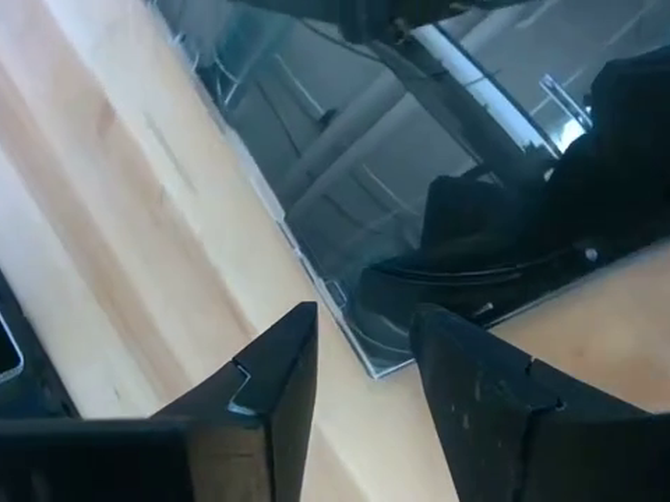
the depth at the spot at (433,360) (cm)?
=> 10.2 cm
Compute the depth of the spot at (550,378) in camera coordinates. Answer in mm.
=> 69 mm
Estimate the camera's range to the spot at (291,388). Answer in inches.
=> 2.7 in
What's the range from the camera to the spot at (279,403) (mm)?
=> 61 mm
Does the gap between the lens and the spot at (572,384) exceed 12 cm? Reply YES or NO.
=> NO
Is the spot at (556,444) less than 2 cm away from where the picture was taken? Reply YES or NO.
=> NO
